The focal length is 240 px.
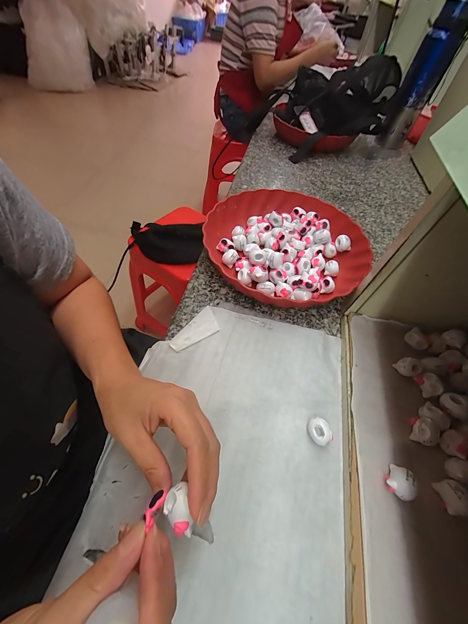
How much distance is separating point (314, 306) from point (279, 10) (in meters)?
1.31

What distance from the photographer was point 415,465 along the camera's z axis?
0.746 ft

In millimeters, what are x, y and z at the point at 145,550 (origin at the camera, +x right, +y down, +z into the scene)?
(-47, 128, 131)

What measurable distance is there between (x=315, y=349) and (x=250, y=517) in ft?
0.60

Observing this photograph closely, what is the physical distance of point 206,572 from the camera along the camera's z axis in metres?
0.18

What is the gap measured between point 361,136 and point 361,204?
375mm

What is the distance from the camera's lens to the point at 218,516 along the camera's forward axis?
0.671ft

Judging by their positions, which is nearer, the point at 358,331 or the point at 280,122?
the point at 358,331

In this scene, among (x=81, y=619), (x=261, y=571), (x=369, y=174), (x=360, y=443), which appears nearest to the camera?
(x=81, y=619)

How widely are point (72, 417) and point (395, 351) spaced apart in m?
0.36

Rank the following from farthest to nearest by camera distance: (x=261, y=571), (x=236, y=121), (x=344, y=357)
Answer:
(x=236, y=121), (x=344, y=357), (x=261, y=571)

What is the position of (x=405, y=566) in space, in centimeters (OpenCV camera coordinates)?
(13.3, 19.7, 18.8)

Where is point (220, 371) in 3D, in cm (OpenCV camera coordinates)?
(-1.5, 6.7, 27.5)

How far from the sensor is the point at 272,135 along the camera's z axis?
717mm

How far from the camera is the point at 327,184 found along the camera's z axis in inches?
22.16

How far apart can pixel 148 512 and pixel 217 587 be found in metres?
0.10

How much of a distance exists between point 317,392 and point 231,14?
152.1 cm

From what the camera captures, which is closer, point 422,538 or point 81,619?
point 81,619

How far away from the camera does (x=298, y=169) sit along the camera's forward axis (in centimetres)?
59.2

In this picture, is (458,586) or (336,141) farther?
(336,141)

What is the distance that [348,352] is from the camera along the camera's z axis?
0.29m

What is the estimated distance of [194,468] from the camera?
14.9 cm

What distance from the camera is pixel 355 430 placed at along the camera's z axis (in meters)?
0.24
